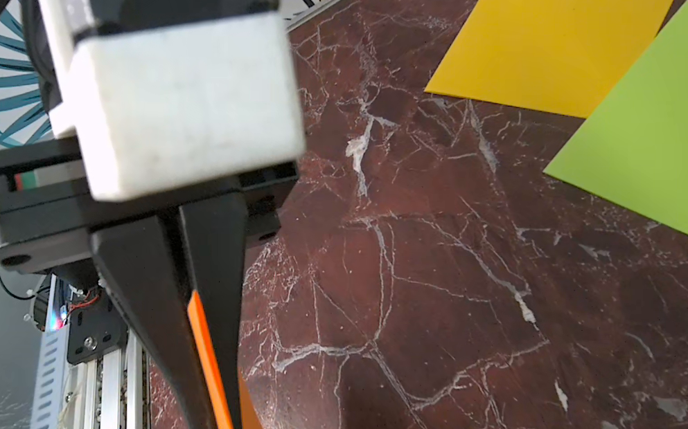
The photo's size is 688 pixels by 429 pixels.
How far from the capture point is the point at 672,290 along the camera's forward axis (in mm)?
326

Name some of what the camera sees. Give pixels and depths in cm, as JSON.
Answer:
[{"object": "yellow document", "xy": [561, 7], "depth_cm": 46.9}]

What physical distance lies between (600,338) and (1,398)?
0.541m

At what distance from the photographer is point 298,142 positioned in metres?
0.082

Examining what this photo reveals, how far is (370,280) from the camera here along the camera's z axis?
38.7 cm

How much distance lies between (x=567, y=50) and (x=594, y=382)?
25.9 cm

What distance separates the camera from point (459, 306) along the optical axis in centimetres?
35.6

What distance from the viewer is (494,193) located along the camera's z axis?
394mm

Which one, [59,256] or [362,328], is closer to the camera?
[59,256]

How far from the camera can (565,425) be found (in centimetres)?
30.4

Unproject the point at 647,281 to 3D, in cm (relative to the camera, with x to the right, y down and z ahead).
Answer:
(17.9, 3.9, 33.2)

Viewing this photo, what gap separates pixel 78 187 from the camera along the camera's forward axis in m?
0.117

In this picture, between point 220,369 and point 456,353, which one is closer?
point 220,369

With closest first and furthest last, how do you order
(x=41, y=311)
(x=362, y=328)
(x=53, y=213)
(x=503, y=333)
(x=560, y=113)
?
(x=53, y=213) < (x=503, y=333) < (x=362, y=328) < (x=560, y=113) < (x=41, y=311)

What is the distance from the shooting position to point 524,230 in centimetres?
37.2

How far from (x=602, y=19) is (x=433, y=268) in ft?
0.816

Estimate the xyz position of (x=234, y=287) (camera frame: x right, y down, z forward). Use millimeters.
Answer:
(-33, 20, 133)

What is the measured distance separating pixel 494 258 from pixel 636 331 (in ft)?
0.287
